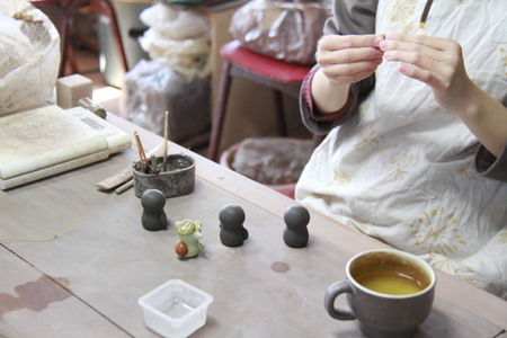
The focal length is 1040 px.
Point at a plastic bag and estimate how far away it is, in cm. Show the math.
Location: (168, 97)
Edges: (126, 76), (208, 127)
Apparent size = sqrt((208 - 126)^2 + (127 - 76)^2) = 97 px
True size ≈ 26.8 cm
Distance = focal length * true size / apparent size = 1040 * 26.8 / 97 = 287.3 cm
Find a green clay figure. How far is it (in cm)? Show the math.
Location: (188, 239)
Edges: (187, 257), (189, 220)
Apparent size = sqrt((189 - 187)^2 + (257 - 220)^2) = 37 px
True size ≈ 4.6 cm
Distance = focal length * true size / apparent size = 1040 * 4.6 / 37 = 129.3 cm
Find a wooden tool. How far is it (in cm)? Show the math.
Location: (123, 175)
Edges: (99, 189), (162, 145)
Apparent size = sqrt((162 - 99)^2 + (189 - 145)^2) = 77 px
True size ≈ 10.6 cm
Distance = focal length * true size / apparent size = 1040 * 10.6 / 77 = 143.2 cm
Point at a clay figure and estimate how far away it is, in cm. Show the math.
Location: (296, 227)
Edges: (295, 247), (296, 205)
Apparent size = sqrt((296 - 295)^2 + (247 - 205)^2) = 42 px
True size ≈ 5.2 cm
Distance = focal length * true size / apparent size = 1040 * 5.2 / 42 = 128.8 cm
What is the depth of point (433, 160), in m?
1.465
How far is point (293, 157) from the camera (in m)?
2.456
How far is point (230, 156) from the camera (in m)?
2.418
